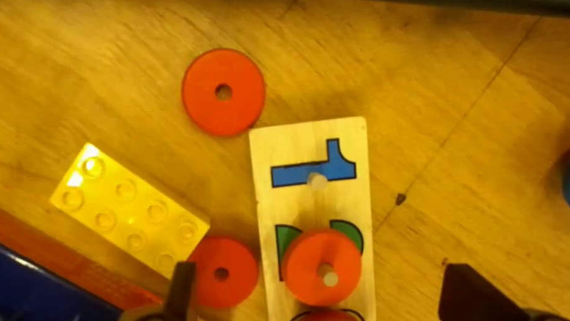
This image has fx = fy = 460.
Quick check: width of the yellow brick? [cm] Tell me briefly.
The yellow brick: about 3.1 centimetres.
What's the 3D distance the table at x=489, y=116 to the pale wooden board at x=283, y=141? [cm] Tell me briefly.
Estimated: 10.1 centimetres.
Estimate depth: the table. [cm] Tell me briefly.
Around 21.5 centimetres.
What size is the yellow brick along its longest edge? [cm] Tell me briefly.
around 6.2 centimetres
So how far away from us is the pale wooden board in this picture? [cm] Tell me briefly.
About 19.9 centimetres.
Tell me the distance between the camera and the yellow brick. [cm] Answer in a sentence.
Its depth is about 19.4 centimetres.
